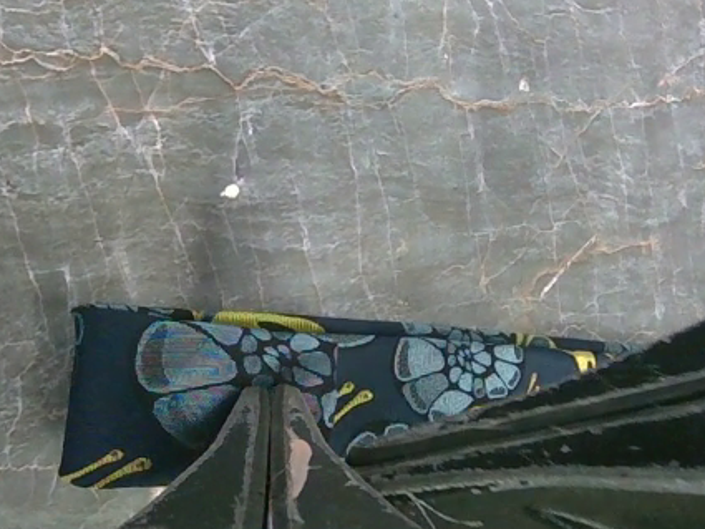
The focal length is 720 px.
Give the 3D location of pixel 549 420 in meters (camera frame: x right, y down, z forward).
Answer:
(0.031, 0.025, 0.117)

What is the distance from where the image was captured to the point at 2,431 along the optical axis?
0.145m

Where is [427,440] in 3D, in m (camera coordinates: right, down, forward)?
(0.013, 0.031, 0.125)

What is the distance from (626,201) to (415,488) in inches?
6.69

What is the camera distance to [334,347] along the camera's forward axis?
17.4 centimetres

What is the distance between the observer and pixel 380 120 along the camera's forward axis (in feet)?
0.666

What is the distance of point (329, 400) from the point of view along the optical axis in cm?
17.3

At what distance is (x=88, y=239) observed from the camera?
158 millimetres

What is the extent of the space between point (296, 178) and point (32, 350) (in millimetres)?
78

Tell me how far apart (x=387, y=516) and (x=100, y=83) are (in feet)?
0.399

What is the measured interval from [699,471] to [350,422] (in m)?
0.092

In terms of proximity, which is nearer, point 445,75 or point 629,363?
point 629,363

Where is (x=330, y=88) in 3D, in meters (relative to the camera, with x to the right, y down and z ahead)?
(-0.006, -0.046, 0.194)

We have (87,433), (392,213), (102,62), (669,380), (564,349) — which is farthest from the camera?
(564,349)

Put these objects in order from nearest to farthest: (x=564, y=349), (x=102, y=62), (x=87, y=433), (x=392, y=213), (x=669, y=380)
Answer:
(x=669, y=380) → (x=87, y=433) → (x=102, y=62) → (x=392, y=213) → (x=564, y=349)

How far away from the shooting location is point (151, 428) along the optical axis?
5.60 inches

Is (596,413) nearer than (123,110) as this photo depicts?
Yes

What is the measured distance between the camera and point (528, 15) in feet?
0.773

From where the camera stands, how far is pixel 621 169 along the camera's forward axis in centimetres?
25.6

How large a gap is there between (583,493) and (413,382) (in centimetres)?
8.0

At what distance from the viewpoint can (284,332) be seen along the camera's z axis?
0.168 m

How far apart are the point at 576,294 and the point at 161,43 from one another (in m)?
0.152
